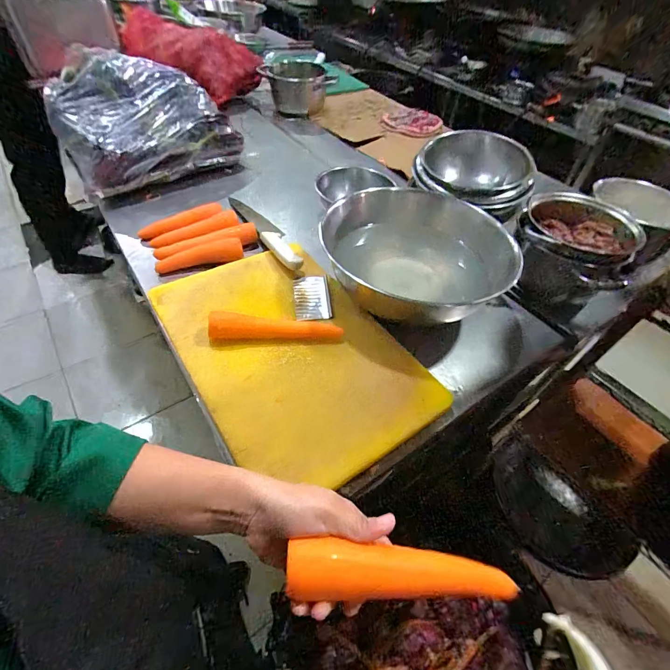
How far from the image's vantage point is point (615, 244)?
70.3 centimetres

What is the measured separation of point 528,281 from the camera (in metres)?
0.699

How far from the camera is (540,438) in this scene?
129.6 centimetres

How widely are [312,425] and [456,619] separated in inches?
19.13

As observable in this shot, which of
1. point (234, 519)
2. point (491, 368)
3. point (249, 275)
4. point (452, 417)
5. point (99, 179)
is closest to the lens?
point (234, 519)

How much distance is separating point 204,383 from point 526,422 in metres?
1.217

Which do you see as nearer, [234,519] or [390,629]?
[234,519]

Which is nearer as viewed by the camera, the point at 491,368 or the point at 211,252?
the point at 491,368

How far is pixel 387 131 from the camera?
1.267m

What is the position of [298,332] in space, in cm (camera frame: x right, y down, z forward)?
(-5.9, -0.3, 57.6)

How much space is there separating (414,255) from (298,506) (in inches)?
21.36

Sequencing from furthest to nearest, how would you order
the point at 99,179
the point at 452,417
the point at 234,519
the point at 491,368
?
the point at 99,179 > the point at 491,368 > the point at 452,417 > the point at 234,519

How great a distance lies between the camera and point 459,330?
0.637 metres

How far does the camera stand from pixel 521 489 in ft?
4.286

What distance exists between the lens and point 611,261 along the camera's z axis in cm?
64.6

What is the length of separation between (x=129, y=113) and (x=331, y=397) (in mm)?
844

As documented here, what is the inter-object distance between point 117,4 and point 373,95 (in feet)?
3.970

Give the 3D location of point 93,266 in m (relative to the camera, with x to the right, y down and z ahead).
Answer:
(-1.289, -0.365, 1.924)

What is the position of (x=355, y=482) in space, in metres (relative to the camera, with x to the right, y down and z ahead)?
(0.027, 0.189, 0.464)

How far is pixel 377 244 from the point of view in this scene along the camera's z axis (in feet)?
2.387

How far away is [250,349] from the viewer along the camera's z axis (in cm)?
56.2

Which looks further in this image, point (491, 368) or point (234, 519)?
point (491, 368)

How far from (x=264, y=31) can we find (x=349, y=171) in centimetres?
160.9
